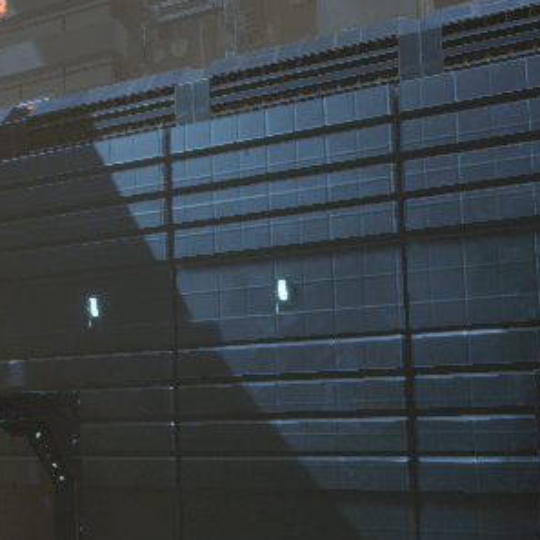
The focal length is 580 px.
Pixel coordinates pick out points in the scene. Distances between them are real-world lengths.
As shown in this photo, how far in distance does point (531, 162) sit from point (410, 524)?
8.53m

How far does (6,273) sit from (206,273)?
6316 millimetres

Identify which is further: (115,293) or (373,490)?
(115,293)

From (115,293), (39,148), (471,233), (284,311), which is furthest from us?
(39,148)

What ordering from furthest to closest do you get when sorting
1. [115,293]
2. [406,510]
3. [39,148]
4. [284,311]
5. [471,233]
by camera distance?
[39,148] > [115,293] > [284,311] > [471,233] > [406,510]

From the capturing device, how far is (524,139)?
542 inches

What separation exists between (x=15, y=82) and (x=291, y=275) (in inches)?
923

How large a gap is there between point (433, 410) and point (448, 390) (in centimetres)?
56

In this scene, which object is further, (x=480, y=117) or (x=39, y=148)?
(x=39, y=148)

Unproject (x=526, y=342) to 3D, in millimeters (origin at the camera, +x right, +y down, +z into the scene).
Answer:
(5557, 1662, 12705)

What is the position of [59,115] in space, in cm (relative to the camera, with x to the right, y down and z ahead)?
(-636, -446, 1825)

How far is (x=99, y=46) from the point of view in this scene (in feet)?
97.4

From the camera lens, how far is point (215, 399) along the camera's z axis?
1453 cm

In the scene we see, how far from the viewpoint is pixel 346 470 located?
43.4 feet

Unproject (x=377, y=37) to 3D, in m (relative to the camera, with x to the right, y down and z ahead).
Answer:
(2.64, -5.61, 15.68)

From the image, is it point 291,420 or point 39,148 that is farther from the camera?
point 39,148

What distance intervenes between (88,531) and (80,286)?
690 cm

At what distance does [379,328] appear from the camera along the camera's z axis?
13897mm

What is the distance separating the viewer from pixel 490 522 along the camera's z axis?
12.3 metres

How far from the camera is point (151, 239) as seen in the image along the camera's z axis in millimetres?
15911

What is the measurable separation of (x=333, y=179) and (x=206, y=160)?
3.46 meters

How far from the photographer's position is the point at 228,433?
14.2m

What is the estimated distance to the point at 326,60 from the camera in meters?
16.0
